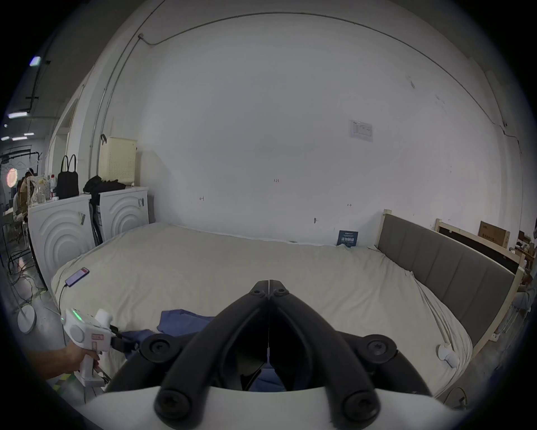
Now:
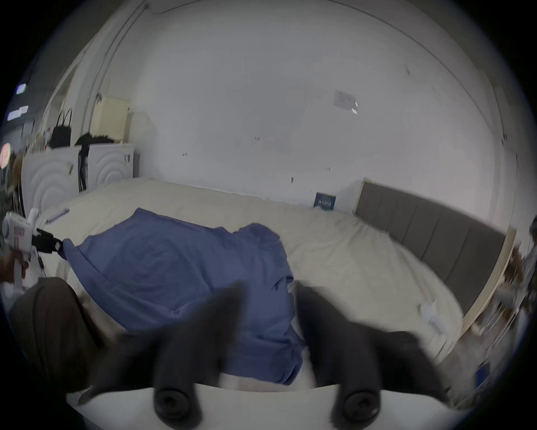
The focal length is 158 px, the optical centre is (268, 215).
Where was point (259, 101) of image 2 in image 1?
[275, 139]
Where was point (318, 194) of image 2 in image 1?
[341, 232]
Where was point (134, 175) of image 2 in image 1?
[150, 220]
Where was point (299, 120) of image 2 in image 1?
[317, 157]
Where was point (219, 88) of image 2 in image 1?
[231, 126]
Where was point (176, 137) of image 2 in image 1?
[192, 180]
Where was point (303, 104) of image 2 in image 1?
[320, 139]
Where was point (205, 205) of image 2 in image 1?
[235, 264]
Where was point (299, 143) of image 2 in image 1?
[319, 182]
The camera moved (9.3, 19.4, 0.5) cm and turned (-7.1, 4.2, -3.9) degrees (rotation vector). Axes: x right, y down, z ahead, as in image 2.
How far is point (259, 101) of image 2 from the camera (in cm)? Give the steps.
Match in image 1: (275, 139)
Lens distortion: too large to triangulate
Depth ≈ 107.8 cm
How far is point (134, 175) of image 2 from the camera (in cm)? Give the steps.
Match in image 1: (150, 220)
Lens distortion: too large to triangulate
Depth ≈ 130.1 cm
